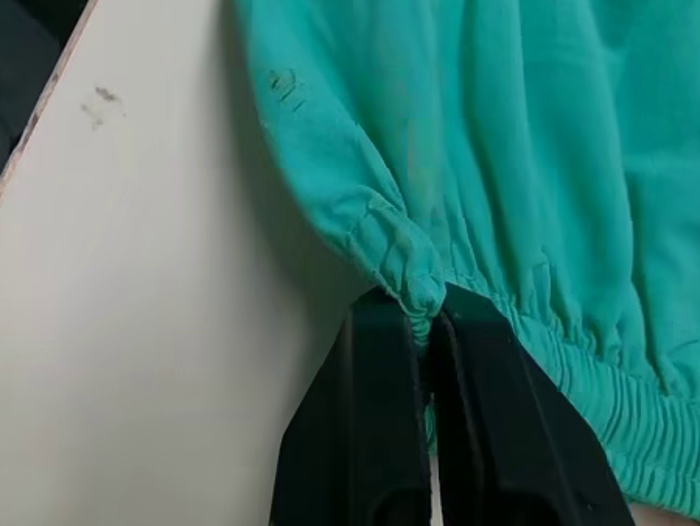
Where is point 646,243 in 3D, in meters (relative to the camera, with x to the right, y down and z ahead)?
(0.060, -0.004, 0.121)

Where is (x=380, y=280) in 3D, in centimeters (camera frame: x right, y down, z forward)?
(0.4, 0.3, 8.7)

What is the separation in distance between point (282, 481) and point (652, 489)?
81 millimetres

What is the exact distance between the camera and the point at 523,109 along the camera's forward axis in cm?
11.3

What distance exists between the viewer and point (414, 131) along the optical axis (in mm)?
101

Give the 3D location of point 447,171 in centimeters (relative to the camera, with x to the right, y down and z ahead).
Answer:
(1.7, -1.6, 10.8)

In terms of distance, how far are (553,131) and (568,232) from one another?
2.0 centimetres

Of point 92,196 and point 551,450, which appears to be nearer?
point 551,450

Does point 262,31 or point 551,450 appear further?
point 262,31

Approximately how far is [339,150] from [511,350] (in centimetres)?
4.4

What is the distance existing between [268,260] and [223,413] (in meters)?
0.030

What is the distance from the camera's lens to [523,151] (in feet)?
0.365

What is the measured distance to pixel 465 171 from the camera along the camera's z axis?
11.1cm

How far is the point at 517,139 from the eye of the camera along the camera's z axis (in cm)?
11.1

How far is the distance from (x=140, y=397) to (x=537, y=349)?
7.3 centimetres

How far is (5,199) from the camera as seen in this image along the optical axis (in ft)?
0.352

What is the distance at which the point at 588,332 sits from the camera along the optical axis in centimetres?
11.4

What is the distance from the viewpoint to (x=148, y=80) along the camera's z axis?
0.375 ft

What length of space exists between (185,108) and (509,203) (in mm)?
64

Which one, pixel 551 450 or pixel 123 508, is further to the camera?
pixel 123 508

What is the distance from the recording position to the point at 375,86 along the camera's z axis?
103 mm
